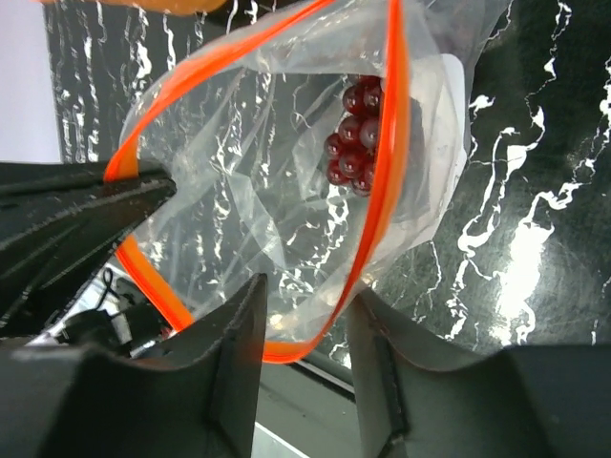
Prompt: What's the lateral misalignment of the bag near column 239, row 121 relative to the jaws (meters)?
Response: Left 0.074 m

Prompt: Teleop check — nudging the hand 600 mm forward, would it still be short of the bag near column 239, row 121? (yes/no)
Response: No

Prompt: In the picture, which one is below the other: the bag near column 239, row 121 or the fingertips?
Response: The fingertips

